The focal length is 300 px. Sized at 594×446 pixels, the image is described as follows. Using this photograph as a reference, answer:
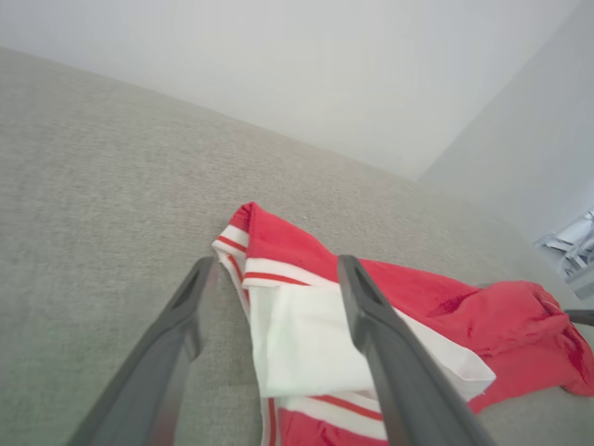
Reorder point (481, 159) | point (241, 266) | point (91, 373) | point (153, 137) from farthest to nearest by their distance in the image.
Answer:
point (481, 159)
point (153, 137)
point (241, 266)
point (91, 373)

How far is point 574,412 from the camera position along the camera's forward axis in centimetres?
30.7

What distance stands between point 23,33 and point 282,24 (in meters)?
0.381

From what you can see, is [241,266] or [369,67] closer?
[241,266]

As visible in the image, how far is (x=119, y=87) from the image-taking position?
301mm

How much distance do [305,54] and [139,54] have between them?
0.276 metres

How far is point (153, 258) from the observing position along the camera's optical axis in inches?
7.17

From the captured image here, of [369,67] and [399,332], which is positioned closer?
[399,332]

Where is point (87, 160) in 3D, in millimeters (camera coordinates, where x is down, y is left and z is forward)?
(-45, 152, 210)

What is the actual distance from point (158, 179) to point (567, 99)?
961 millimetres

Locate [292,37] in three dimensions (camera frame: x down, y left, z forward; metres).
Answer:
(-0.312, 0.006, 0.497)

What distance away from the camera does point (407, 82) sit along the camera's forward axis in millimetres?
609

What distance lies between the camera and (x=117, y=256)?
0.567 ft

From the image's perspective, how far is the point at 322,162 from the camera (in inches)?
15.53

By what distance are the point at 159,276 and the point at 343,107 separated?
1.795 ft

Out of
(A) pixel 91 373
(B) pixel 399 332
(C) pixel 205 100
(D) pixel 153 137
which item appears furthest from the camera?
(C) pixel 205 100

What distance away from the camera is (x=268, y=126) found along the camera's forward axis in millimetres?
612

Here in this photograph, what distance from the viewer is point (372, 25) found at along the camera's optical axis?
0.512 m

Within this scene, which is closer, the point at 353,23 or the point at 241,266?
the point at 241,266

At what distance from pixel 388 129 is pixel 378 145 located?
4.2 centimetres

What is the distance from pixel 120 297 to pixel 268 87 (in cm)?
49.2

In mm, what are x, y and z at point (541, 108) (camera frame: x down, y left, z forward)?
(-280, -598, 741)

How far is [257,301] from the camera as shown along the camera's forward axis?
16.3 centimetres
